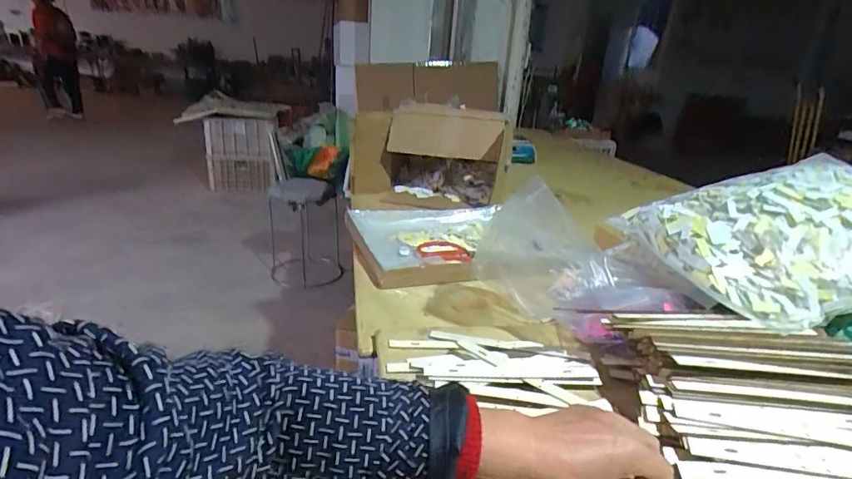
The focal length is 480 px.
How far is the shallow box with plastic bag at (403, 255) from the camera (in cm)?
94.2
